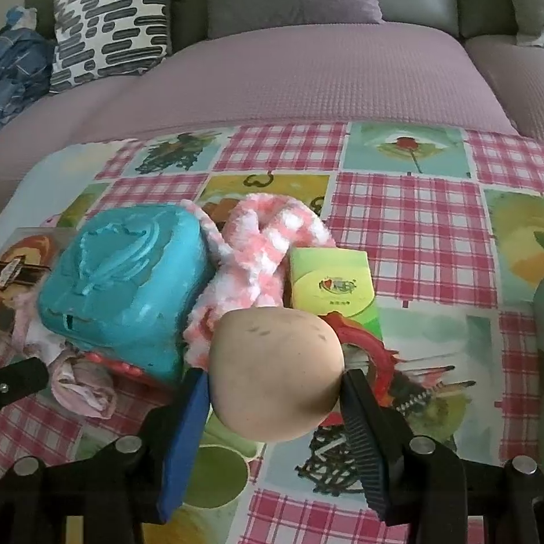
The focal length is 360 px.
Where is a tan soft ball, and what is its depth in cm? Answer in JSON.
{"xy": [275, 362], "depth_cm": 11.3}
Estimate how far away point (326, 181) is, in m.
0.290
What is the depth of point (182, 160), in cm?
35.7
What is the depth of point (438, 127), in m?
0.308
